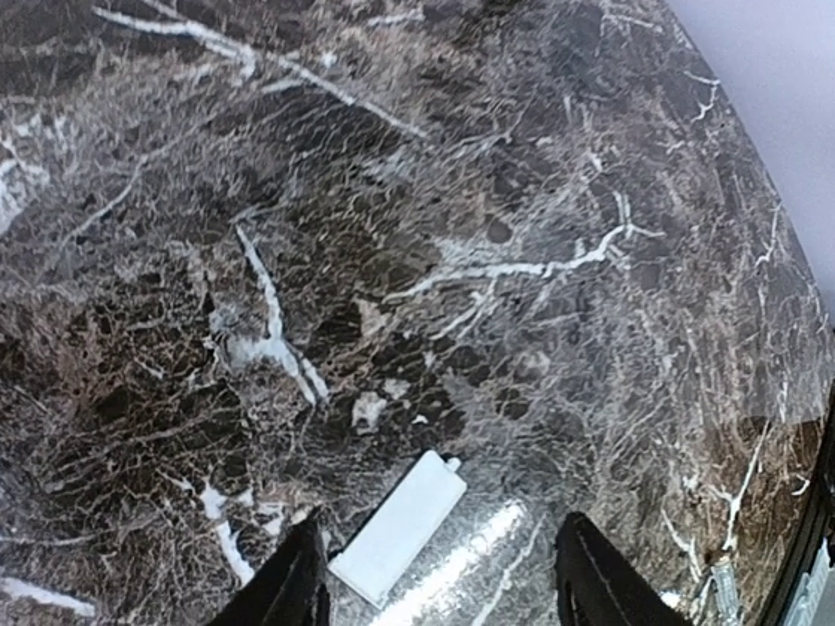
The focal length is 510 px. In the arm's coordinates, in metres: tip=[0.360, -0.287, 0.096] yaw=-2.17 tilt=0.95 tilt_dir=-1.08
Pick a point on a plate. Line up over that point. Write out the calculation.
Plate: at (400, 525)
Where the gripper would land: (306, 508)
Gap right in the picture ≈ 0.036 m
Gap up in the picture ≈ -0.007 m
Picture right, in the arm's axes = (cos(yaw), sin(yaw)) = (cos(-2.17), sin(-2.17)) = (-0.564, -0.826)
Picture up, in the arm's axes = (-sin(yaw), cos(yaw)) = (0.826, -0.564)
Move = gap right × picture right + gap up × picture up = 0.036 × (-0.564, -0.826) + (-0.007) × (0.826, -0.564) = (-0.026, -0.026) m
Target = tip + move = (0.360, -0.287) + (-0.026, -0.026) = (0.334, -0.313) m
Distance to move = √((-0.026)² + (-0.026)²) = 0.037 m
Already lined up (within 0.02 m)? 0.037 ≥ 0.02, so no
